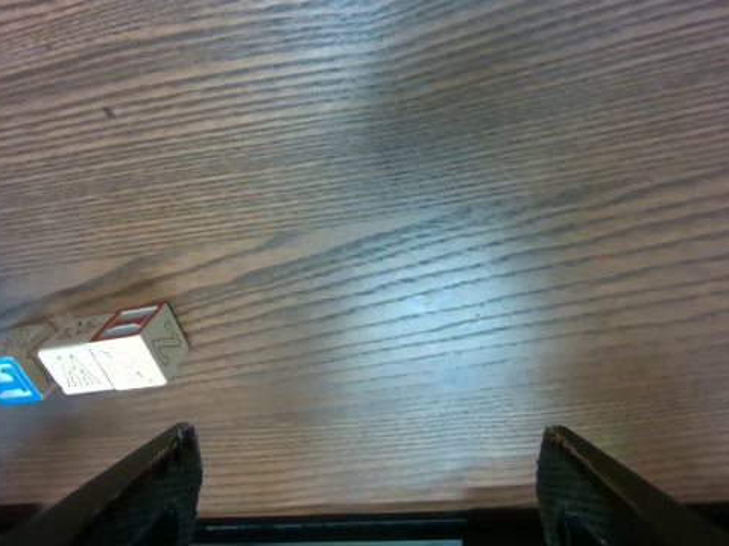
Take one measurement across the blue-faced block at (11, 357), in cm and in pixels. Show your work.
Physical size ≈ 4.1 cm
Edge pixels: (11, 329), (11, 404)
Size in the image = 404 - 329 = 75 px
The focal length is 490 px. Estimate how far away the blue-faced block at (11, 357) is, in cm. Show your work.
Depth = focal length * physical size / size in the image = 490 * 4.1 / 75 = 26.8 cm
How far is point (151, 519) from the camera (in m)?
0.07
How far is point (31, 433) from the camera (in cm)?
32.4
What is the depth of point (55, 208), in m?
0.23
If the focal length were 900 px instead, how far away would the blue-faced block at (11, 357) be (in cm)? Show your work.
Depth = focal length * physical size / size in the image = 900 * 4.1 / 75 = 49.2 cm
